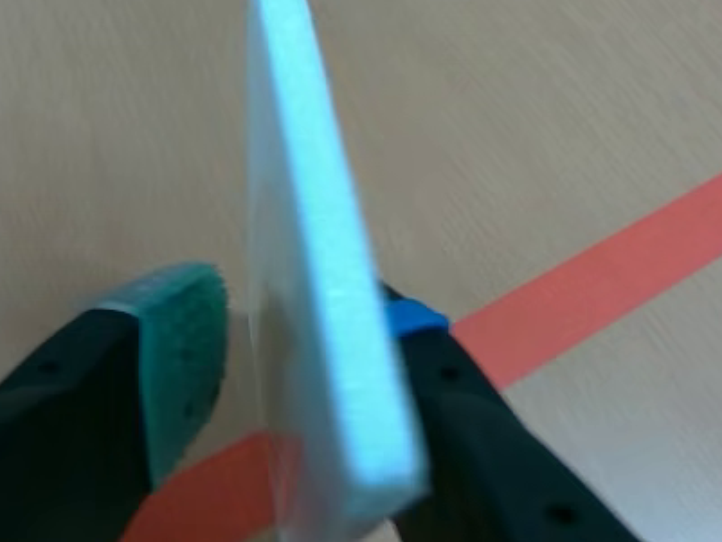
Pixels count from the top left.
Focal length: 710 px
Please estimate how far point x=224, y=512 lies from the leaf card seen at x=323, y=298. I need it in millimeters. Answer in JSON.

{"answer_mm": 105}

Please estimate how far point x=537, y=33 lies from point x=717, y=146. I need it in millimeters. Answer in JSON.

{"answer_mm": 66}

Please estimate how far point x=503, y=483 lies from point x=296, y=56. I need it in millimeters. Answer in JSON.

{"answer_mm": 58}

Please estimate how far point x=198, y=159 lies from point x=368, y=4. I need it in millimeters. Answer in JSON.

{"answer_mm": 80}

From the camera's point of view, how much farther is point x=224, y=512 than point x=296, y=56? I need it in millimeters. Answer in JSON.

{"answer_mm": 67}

What depth does the camera see the leaf card seen at x=323, y=298 at? I need it in millimeters. Answer in JSON.

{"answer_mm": 71}

Order point x=503, y=483 and point x=717, y=146 by distance to the camera: which is closest? Answer in JSON.

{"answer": "point x=503, y=483"}

Which is farther from the spot the photo was taken from, point x=537, y=33 or point x=198, y=159? Answer in JSON.

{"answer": "point x=537, y=33"}

